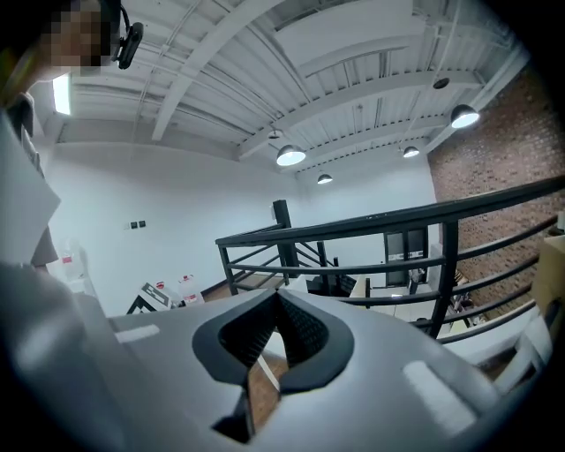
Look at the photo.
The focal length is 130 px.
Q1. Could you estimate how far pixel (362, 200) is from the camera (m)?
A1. 4.81

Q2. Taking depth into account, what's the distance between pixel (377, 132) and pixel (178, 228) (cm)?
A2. 518

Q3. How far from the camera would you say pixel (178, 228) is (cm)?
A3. 189

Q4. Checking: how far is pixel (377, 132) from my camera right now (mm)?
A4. 2797

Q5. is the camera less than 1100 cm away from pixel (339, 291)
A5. yes

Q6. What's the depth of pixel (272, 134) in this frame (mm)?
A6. 2009

